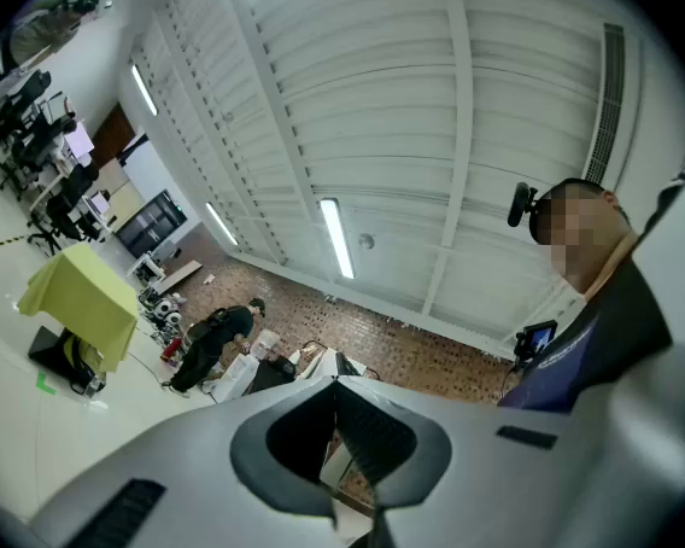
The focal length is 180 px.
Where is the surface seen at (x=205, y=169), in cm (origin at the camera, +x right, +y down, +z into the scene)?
(-294.7, -235.0, 312.9)

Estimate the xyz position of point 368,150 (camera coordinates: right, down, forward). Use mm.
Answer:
(265, -1221, 1626)

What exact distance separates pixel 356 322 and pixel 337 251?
1.219 m

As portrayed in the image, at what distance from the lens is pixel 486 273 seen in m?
1.842

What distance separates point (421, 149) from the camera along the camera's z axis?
1391 millimetres

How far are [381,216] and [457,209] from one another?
878mm

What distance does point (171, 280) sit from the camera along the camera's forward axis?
4.470 metres

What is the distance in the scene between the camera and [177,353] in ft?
7.532

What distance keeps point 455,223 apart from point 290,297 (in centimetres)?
298.5

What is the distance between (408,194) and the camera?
1.777m

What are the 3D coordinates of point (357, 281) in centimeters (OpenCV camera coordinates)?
(28.0, 14.4, 336.0)

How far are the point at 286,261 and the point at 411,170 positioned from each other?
11.406 feet

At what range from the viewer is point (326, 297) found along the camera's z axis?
130.34 inches

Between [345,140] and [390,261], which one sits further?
[390,261]

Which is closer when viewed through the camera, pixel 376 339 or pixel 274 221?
pixel 376 339

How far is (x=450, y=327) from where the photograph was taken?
248.9 cm

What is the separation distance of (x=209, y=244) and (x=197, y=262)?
1106mm

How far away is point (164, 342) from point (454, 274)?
4506mm

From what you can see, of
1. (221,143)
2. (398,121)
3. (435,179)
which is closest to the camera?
(398,121)

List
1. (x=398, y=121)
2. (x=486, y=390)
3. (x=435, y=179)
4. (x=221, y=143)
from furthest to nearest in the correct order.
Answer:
(x=221, y=143) > (x=486, y=390) > (x=435, y=179) > (x=398, y=121)

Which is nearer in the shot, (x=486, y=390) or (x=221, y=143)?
(x=486, y=390)

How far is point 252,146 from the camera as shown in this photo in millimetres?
2198

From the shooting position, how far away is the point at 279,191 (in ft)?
8.728
